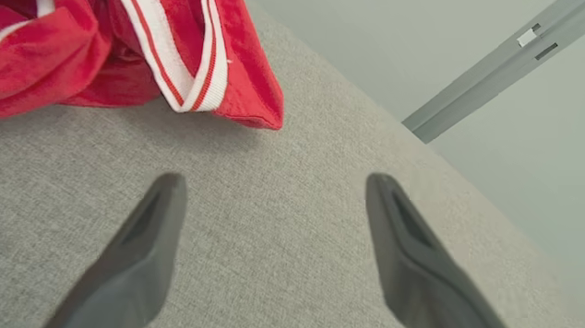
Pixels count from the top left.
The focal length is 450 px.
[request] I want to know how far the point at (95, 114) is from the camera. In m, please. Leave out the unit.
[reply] 0.207
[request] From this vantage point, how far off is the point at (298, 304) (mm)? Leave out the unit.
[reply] 222
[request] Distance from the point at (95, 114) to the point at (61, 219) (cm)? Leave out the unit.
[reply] 5.9
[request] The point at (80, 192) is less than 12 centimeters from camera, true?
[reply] No.
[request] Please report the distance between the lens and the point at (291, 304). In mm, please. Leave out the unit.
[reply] 219
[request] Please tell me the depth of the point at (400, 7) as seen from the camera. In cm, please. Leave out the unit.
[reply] 69.1
